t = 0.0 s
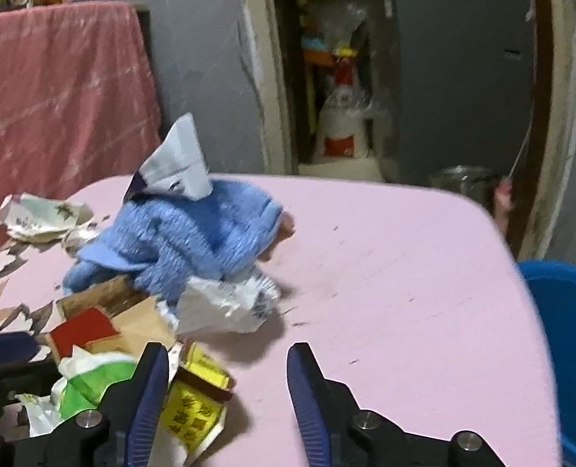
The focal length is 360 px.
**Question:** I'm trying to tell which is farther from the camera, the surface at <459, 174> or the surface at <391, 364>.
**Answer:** surface at <459, 174>

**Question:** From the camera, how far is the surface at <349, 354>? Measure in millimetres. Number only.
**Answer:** 173

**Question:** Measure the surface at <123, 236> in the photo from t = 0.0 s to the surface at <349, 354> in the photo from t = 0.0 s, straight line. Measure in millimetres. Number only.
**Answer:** 144

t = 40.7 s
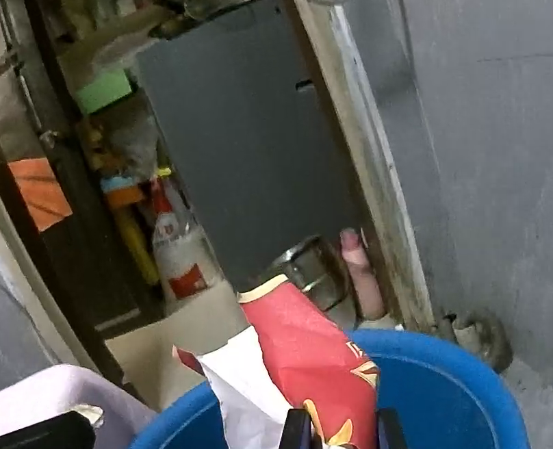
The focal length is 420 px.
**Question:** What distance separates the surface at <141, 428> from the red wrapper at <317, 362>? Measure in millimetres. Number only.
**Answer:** 237

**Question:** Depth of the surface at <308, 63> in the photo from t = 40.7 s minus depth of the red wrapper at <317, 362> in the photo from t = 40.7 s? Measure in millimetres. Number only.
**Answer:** 697

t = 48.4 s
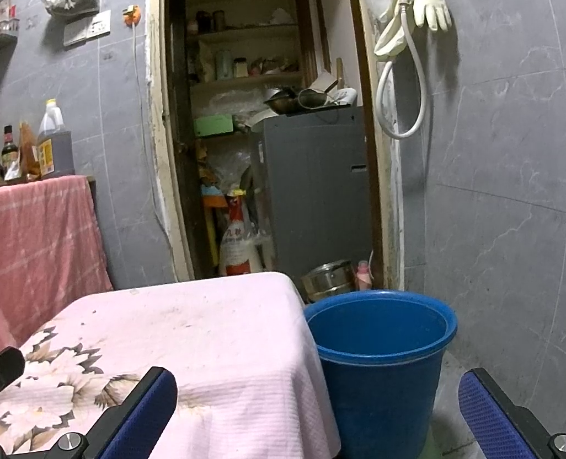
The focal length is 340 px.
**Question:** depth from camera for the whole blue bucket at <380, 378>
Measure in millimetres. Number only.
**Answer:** 413

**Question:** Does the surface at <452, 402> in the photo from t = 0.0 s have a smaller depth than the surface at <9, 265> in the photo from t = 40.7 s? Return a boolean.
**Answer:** true

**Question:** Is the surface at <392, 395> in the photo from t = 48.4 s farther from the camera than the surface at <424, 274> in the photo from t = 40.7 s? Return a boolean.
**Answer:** false

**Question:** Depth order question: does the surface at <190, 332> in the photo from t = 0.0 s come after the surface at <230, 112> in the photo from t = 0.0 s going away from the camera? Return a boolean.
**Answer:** false

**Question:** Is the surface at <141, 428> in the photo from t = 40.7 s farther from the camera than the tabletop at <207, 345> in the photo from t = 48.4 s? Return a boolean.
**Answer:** false

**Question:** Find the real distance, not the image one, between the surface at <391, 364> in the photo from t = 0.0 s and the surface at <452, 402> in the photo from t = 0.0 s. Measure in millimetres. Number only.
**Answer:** 38

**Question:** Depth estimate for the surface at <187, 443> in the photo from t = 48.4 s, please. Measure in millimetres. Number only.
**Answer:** 239

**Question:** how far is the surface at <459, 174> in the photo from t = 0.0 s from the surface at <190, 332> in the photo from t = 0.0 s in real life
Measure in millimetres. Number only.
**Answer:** 989

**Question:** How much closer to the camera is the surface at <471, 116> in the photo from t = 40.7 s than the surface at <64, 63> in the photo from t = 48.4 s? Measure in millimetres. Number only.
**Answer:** 235

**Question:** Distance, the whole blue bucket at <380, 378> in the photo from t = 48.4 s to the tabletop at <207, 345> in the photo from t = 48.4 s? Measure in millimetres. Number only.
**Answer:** 235

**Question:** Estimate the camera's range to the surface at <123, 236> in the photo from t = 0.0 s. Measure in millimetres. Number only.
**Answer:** 193

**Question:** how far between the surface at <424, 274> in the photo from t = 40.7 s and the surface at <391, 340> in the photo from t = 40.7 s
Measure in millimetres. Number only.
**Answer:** 601

